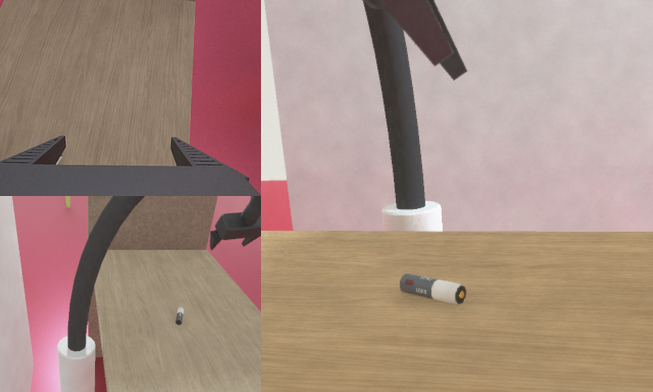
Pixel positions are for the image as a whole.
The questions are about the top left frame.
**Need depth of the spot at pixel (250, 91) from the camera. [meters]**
1.095 m

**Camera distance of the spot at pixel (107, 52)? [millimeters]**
408 mm

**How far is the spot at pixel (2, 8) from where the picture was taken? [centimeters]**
42.8 cm

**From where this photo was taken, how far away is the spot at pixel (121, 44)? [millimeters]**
417 mm

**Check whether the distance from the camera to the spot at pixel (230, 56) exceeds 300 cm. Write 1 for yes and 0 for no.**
0

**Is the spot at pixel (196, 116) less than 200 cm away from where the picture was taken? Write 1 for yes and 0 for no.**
1

